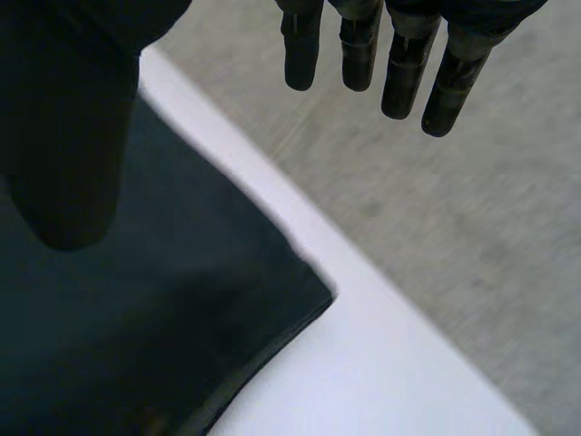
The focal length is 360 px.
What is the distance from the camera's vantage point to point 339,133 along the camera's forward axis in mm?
638

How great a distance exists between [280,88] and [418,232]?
0.36 m

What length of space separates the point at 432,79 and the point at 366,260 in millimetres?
316

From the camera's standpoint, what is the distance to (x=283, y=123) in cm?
68.4

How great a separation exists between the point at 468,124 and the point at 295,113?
29.6cm

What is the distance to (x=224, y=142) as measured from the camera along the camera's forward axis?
25.72 inches

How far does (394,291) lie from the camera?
0.62 m

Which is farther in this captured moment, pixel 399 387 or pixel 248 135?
pixel 248 135

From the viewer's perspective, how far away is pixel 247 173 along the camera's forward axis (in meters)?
0.62

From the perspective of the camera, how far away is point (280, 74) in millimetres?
673

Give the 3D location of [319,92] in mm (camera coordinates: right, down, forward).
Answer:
(57, -221, 644)

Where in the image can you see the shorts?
[163, 337]

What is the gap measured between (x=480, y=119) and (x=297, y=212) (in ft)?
1.05

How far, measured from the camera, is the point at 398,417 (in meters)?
0.43

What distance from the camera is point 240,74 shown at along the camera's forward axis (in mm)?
711

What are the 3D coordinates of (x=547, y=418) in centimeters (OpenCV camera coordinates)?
(40.5, 31.6, 55.1)
